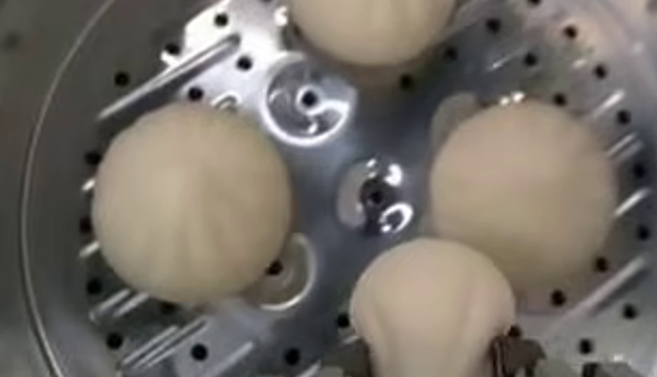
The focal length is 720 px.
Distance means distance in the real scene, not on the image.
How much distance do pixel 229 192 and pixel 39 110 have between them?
0.314 ft

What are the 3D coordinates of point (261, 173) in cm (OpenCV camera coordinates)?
(-2.4, -0.5, 26.4)

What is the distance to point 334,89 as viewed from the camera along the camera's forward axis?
30.9 centimetres

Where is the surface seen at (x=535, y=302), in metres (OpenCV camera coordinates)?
(0.084, 0.046, 0.282)

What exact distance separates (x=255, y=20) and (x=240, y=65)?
0.02 meters

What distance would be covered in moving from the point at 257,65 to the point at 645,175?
17.2 cm

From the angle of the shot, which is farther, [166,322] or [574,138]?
[166,322]

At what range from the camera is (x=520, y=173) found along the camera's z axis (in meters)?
0.24

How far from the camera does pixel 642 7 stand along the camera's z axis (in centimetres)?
27.6

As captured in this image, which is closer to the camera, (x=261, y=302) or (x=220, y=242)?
(x=220, y=242)

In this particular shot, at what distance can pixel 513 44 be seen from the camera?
1.005 feet

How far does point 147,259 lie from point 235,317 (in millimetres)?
51

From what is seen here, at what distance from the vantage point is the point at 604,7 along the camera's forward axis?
294mm

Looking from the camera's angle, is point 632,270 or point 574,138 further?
point 632,270

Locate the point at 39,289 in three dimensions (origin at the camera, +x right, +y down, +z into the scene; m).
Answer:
(-0.110, 0.039, 0.285)

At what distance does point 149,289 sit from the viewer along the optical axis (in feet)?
0.87

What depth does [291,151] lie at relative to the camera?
0.30 meters

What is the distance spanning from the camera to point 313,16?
0.28 m

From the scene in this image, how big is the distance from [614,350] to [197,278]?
0.17 metres

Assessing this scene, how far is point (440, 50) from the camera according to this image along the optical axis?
0.31m

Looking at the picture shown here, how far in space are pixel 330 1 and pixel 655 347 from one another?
18.8cm
